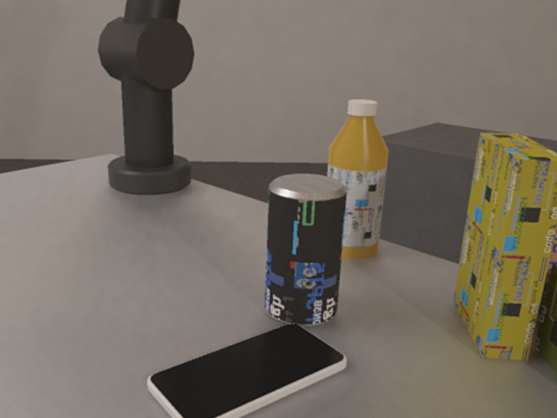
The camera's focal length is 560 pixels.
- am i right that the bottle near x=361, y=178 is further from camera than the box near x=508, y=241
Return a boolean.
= true
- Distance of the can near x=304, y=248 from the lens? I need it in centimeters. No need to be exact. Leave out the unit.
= 46
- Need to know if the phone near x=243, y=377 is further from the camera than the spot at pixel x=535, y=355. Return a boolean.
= false
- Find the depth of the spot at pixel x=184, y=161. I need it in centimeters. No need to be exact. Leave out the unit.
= 88
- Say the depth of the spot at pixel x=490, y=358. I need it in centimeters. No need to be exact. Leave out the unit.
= 46
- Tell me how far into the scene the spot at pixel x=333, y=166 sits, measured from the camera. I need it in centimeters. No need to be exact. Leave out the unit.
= 61
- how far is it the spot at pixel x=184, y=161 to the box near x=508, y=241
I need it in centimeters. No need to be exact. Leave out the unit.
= 56
